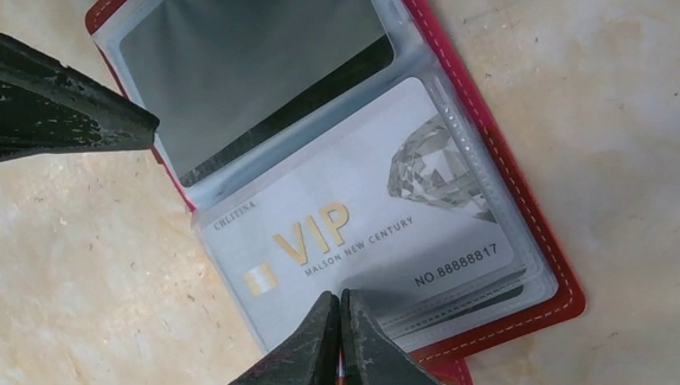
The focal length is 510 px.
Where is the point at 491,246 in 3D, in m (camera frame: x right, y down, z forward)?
(0.038, 0.014, 0.127)

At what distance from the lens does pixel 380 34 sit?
0.137 metres

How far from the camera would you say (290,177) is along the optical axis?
0.151 metres

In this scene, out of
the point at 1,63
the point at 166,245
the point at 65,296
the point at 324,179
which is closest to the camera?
the point at 1,63

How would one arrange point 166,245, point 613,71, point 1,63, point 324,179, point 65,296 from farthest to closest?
point 65,296 > point 166,245 > point 324,179 > point 613,71 > point 1,63

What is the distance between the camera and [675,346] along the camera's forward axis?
132 millimetres

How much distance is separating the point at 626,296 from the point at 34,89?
0.501 ft

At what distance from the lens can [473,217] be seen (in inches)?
5.06

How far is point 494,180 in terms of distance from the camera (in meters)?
0.127

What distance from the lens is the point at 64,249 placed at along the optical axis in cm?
21.9

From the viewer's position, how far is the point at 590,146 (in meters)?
0.131

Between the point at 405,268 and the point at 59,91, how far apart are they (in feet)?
0.305

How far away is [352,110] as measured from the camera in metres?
0.142

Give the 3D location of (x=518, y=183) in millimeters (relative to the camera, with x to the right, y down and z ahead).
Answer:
(48, -2, 137)

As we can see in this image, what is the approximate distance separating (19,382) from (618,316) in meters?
0.273

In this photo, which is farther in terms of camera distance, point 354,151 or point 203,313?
point 203,313

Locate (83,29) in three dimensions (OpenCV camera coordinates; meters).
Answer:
(-0.091, -0.058, 0.189)

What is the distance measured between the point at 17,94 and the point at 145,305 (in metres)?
0.116

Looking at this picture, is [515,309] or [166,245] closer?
[515,309]

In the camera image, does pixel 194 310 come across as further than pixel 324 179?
Yes

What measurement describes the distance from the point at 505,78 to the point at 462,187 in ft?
0.106

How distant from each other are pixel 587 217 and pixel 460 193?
3.7 centimetres

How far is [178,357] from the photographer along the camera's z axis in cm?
20.7
